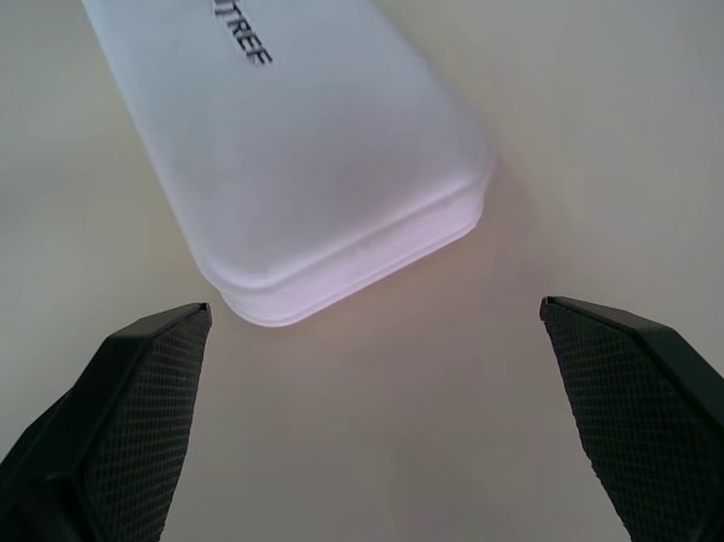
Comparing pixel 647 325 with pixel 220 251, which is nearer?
pixel 647 325

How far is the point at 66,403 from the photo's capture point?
0.06m

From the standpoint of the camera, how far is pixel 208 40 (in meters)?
0.15

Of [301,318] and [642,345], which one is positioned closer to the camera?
[642,345]

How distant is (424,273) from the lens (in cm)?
14.9

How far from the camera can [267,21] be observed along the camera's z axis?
0.16 meters

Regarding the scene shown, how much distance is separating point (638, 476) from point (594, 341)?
22 mm

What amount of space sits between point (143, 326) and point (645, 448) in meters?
0.08

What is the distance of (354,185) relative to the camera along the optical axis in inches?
4.96

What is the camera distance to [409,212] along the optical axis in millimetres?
125

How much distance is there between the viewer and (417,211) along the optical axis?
126 millimetres

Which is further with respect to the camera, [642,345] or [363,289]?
[363,289]

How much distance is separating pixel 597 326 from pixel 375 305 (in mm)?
71

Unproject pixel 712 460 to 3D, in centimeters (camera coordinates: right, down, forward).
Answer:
(4.1, 2.2, 5.9)

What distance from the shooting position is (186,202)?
0.411 ft

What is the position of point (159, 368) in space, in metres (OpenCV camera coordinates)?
(-0.031, 0.015, 0.073)

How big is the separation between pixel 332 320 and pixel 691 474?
3.82 inches

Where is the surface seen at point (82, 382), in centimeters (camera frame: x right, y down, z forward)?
(-3.7, 1.5, 6.3)

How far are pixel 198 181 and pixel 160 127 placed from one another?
0.02 metres

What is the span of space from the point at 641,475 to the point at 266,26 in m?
0.15

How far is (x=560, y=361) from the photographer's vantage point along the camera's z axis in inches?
3.82
